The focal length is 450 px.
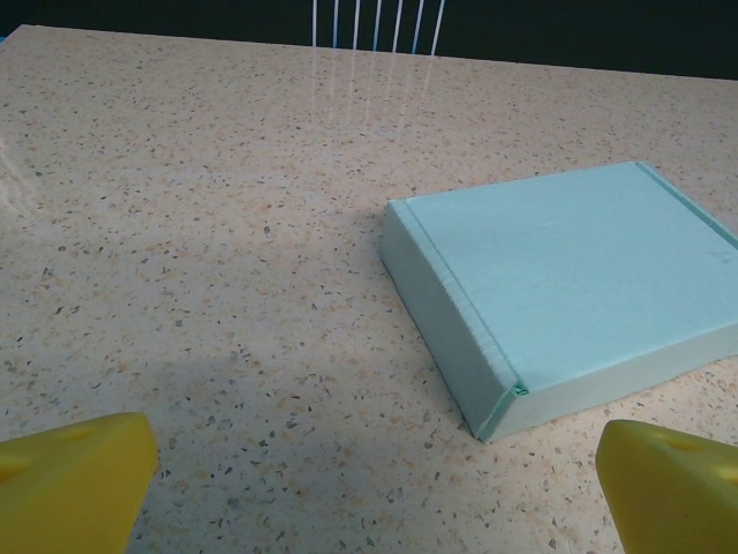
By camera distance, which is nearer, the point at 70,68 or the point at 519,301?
the point at 519,301

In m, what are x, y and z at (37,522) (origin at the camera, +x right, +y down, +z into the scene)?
(-0.047, 0.035, 0.064)

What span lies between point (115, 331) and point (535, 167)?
0.893 feet

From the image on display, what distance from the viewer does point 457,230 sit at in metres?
0.19

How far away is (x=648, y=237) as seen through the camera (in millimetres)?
204

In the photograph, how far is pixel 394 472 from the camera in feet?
0.54

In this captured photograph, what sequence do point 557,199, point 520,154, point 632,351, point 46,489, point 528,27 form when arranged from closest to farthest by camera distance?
point 46,489 < point 632,351 < point 557,199 < point 520,154 < point 528,27

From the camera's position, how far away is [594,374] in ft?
0.51

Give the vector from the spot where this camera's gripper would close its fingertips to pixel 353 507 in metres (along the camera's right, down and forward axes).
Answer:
(-0.007, 0.046, 0.062)

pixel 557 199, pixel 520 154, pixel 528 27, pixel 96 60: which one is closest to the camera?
pixel 557 199

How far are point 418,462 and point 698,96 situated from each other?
1.504ft

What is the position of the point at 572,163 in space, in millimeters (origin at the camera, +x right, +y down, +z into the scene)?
(146, -81, 320)

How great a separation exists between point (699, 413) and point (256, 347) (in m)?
0.20

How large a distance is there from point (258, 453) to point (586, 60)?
0.46 meters

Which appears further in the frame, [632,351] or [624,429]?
[632,351]

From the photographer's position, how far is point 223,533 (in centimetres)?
14.6

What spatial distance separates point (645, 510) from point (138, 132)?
0.32 m

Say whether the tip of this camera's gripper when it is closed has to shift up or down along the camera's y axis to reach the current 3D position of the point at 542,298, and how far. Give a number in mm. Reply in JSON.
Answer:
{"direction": "up", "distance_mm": 26}

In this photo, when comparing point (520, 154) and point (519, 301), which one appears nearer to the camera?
point (519, 301)

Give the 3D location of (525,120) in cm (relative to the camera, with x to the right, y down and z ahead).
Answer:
(12.4, -12.3, 35.5)

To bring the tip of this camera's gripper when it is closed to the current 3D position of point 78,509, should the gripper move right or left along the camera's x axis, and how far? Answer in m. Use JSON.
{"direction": "left", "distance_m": 0.048}

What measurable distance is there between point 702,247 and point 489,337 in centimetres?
12.4

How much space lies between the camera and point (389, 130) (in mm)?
323

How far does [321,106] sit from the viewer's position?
0.34 metres

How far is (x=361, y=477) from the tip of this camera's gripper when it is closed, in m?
0.08

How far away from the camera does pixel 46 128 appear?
0.930 feet

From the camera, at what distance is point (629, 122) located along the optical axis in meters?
0.37
